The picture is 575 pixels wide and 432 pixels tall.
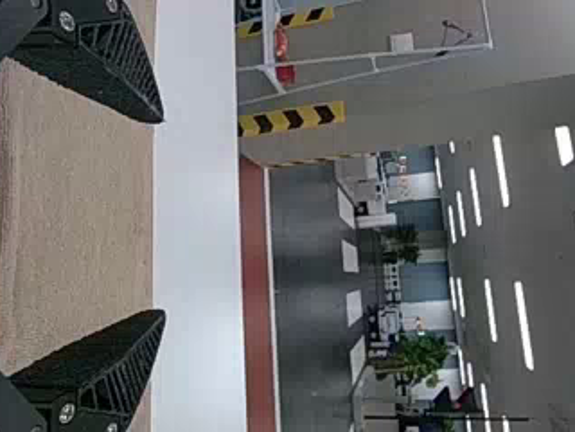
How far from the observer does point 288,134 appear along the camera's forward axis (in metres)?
2.521

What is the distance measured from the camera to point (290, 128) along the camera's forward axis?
2344mm

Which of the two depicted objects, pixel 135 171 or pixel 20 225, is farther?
pixel 135 171

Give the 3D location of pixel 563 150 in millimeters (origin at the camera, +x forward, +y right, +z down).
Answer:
(3611, 2712, -646)

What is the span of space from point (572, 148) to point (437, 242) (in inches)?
319.58

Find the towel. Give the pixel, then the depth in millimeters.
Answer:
(78,216), 337 millimeters

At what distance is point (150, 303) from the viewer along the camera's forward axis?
0.411m

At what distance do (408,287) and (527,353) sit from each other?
598.6 centimetres

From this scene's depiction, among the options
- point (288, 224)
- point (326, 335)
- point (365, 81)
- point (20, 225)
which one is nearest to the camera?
point (20, 225)

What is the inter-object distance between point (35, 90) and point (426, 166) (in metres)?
11.144

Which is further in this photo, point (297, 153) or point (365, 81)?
point (297, 153)

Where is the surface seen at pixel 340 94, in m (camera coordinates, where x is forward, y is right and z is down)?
(2.229, 0.309, -0.700)

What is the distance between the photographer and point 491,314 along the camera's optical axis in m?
7.921

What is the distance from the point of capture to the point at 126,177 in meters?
0.398

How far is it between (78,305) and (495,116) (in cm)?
255.0

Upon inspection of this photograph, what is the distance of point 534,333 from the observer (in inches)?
204.72

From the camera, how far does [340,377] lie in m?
5.547

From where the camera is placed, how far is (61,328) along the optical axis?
12.42 inches
